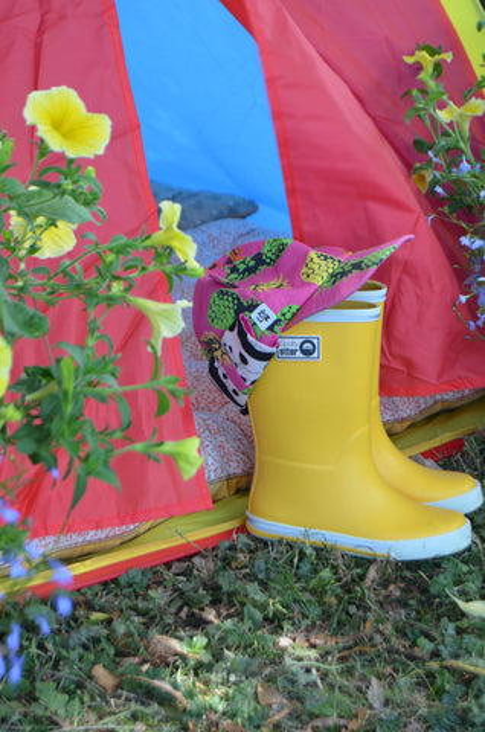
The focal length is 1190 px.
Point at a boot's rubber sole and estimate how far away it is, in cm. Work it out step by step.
Location: (368, 543)
Opposite edges: (249, 531), (465, 548)
Span in the image = sqrt((465 - 249)^2 + (548 - 531)^2) = 217 px
Physical span ≈ 18.5 cm
Distance = focal length * physical span / span in the image = 1190 * 18.5 / 217 = 101.5 cm
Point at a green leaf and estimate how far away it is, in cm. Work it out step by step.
Location: (52, 206)
Opposite edges: (16, 199), (90, 215)
Span in the image = sqrt((90 - 16)^2 + (215 - 199)^2) = 76 px
Physical span ≈ 4.4 cm
Distance = focal length * physical span / span in the image = 1190 * 4.4 / 76 = 68.9 cm
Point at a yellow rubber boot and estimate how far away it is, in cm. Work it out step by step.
Location: (333, 449)
Opposite edges: (293, 327), (372, 555)
Span in the image = sqrt((372 - 293)^2 + (555 - 327)^2) = 241 px
Physical span ≈ 21.0 cm
Distance = focal length * physical span / span in the image = 1190 * 21.0 / 241 = 103.7 cm
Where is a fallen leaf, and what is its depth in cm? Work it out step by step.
Location: (162, 688)
Opposite edges: (125, 676), (188, 703)
Span in the image = sqrt((188 - 125)^2 + (703 - 676)^2) = 69 px
Physical span ≈ 4.9 cm
Distance = focal length * physical span / span in the image = 1190 * 4.9 / 69 = 84.5 cm
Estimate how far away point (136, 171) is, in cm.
104.3
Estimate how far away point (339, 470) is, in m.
1.03
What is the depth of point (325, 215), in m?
1.15
